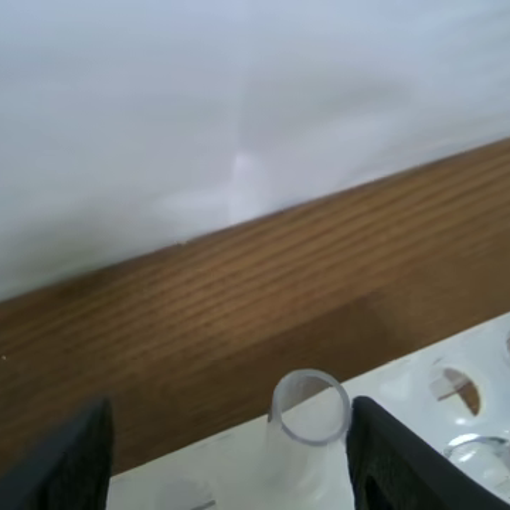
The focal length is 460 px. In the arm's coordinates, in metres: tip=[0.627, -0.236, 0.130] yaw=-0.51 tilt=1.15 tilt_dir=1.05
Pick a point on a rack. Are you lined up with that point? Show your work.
Rack: pixel (490, 405)
Where the gripper would land if it went straight down: (229, 469)
Offset right in the picture ≈ 0.077 m
Offset up in the picture ≈ 0.022 m
Picture right, in the arm's axes = (cos(yaw), sin(yaw)) = (cos(-0.51), sin(-0.51)) = (0.873, -0.488)
Picture up, in the arm's axes = (-sin(yaw), cos(yaw)) = (0.488, 0.873)
Move = offset right × picture right + offset up × picture up = 0.077 × (0.873, -0.488) + 0.022 × (0.488, 0.873) = (0.078, -0.018) m
New position = tip + move = (0.627, -0.236) + (0.078, -0.018) = (0.705, -0.254) m
Distance to move = √(0.078² + (-0.018)²) = 0.080 m
Lined up (within 0.02 m)? 0.080 ≥ 0.02, so no
